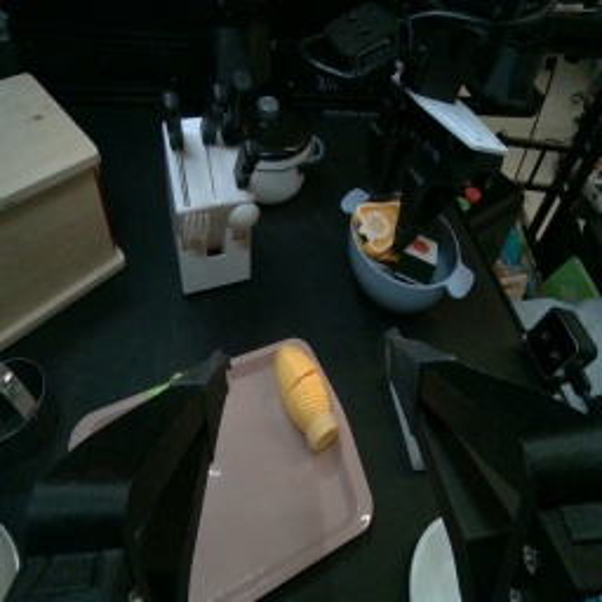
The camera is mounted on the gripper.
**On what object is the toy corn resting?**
On the pink tray

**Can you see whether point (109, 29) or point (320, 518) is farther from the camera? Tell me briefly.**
Probably point (109, 29).

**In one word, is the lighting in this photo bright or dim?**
Dim

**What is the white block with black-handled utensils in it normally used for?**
It is normally used for holding knives and other kitchen utensils.

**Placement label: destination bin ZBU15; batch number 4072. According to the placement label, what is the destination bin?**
Bin ZBU15

